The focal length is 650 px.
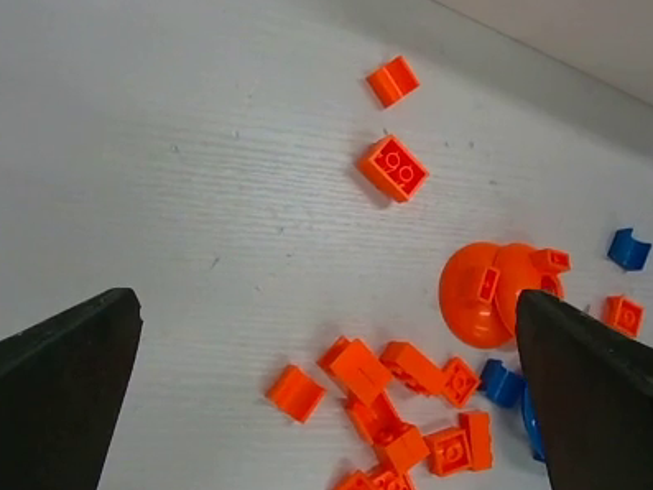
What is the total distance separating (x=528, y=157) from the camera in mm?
302

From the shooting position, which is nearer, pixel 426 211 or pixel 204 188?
pixel 204 188

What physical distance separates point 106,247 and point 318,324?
85mm

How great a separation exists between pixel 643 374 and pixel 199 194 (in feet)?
0.608

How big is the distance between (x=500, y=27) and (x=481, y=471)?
0.200 meters

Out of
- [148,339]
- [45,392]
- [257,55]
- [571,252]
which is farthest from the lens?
[571,252]

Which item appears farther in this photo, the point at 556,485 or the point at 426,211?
the point at 426,211

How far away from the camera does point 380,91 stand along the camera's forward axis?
0.895 feet

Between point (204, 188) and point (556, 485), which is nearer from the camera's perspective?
point (556, 485)

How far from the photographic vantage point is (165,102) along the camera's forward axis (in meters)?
0.245

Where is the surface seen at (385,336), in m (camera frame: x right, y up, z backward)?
(0.025, -0.038, -0.268)

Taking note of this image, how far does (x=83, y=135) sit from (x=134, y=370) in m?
0.086

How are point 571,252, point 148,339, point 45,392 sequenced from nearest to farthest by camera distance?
point 45,392 < point 148,339 < point 571,252

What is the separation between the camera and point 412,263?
0.275m

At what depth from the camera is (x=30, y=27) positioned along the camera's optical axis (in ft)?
0.758

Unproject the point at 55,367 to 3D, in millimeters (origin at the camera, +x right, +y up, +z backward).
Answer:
(-46, -21, -111)

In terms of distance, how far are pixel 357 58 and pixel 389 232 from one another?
76 millimetres

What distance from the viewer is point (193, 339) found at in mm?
241

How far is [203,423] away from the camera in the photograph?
0.239 meters

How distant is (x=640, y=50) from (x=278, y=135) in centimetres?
16.5

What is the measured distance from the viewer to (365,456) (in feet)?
0.851

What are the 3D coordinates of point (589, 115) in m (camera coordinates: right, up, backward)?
(0.133, 0.065, -0.318)

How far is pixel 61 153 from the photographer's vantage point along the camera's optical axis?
23.1cm
